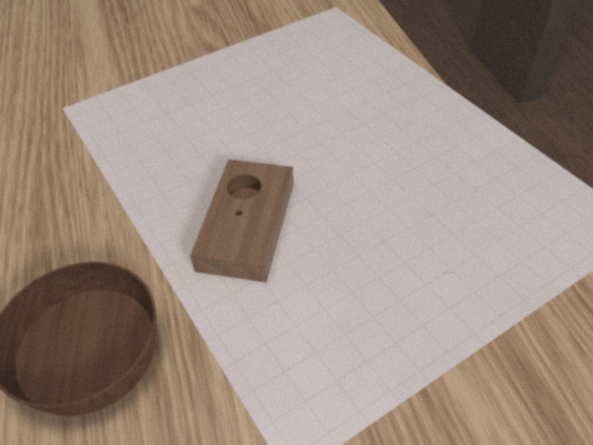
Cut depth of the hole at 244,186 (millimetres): 12
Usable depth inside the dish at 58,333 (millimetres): 19
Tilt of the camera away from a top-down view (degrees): 41
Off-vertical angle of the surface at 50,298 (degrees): 14
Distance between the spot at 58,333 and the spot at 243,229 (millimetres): 107
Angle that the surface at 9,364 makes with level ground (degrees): 76
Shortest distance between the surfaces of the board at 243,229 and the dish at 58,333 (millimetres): 29
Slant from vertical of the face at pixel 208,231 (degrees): 90
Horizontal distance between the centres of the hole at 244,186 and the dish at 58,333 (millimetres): 121
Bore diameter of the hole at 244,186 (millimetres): 20
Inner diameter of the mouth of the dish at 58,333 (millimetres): 75
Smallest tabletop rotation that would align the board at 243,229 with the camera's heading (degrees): 13
